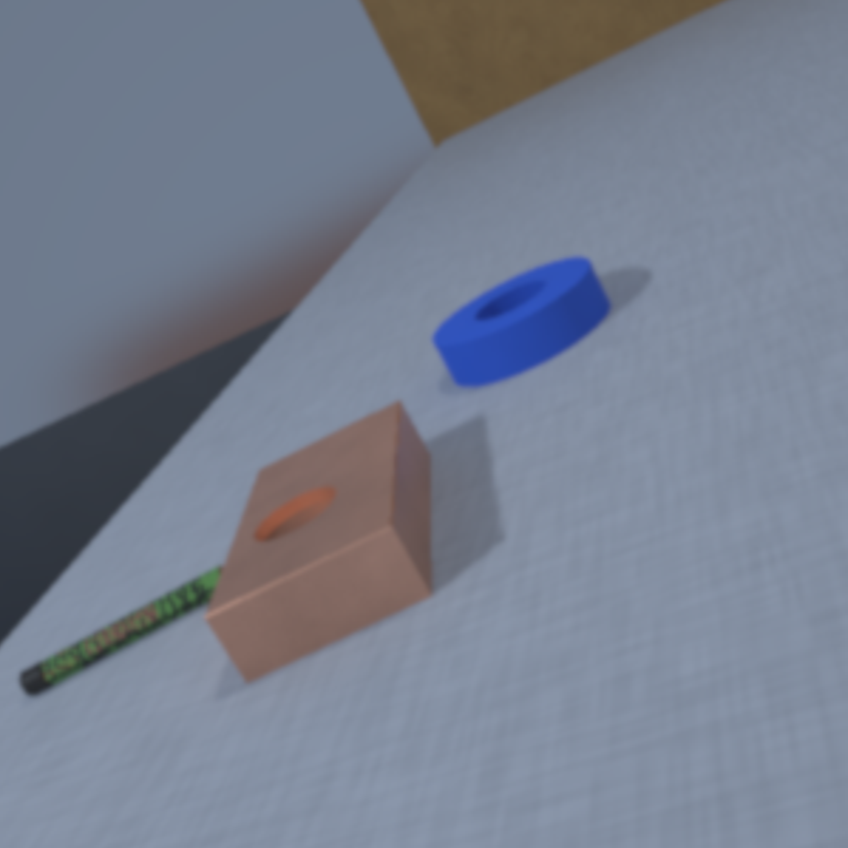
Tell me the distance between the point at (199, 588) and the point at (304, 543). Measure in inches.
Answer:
Roughly 2.9 inches
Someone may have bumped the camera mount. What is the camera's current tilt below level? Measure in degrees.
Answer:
Roughly 17°
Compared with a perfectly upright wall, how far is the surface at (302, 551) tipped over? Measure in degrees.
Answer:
Roughly 90°
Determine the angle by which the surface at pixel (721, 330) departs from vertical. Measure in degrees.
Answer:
Roughly 90°
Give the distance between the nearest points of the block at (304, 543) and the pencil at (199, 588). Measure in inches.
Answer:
Roughly 0.2 inches
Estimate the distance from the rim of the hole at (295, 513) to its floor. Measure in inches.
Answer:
Roughly 0.2 inches
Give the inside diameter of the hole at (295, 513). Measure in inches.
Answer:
Roughly 1.1 inches
